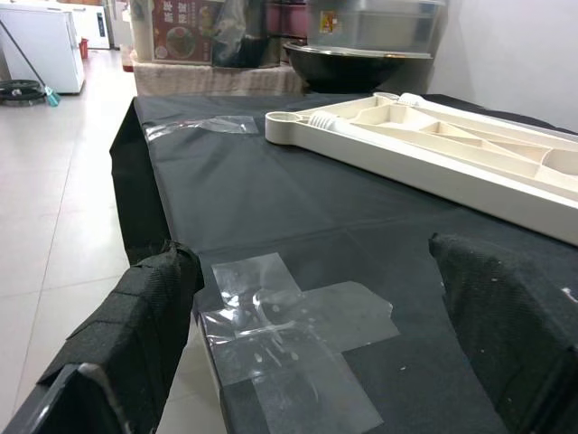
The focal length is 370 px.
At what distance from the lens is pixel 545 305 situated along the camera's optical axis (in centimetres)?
6.7

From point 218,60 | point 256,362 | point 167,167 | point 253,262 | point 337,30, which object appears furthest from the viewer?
point 218,60

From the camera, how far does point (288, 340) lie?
0.744 feet

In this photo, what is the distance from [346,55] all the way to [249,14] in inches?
17.17

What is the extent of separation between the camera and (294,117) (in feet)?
1.812

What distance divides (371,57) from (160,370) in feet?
3.389

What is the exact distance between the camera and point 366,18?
37.34 inches

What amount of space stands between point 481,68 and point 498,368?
41.89 inches

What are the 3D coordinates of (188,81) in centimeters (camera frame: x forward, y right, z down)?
(117.0, -35.7, -43.0)

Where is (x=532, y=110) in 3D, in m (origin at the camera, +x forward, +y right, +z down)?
(0.861, 0.540, -0.246)

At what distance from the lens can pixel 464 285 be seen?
8.8cm

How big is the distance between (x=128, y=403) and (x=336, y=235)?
0.285m

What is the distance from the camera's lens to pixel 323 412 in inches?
7.35

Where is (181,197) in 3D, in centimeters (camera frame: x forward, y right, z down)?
(38.1, -12.2, -2.0)

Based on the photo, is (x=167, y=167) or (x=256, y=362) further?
(x=167, y=167)

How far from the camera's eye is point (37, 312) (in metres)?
1.091

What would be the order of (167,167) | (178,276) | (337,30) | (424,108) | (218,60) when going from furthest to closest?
(218,60) > (337,30) > (424,108) > (167,167) > (178,276)

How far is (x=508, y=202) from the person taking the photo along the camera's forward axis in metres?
0.386

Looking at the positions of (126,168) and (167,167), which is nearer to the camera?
(167,167)

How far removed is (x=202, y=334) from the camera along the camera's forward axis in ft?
0.751

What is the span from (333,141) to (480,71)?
679 mm

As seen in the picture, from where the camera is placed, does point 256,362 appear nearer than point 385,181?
Yes

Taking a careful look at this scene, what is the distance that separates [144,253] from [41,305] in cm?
51.3
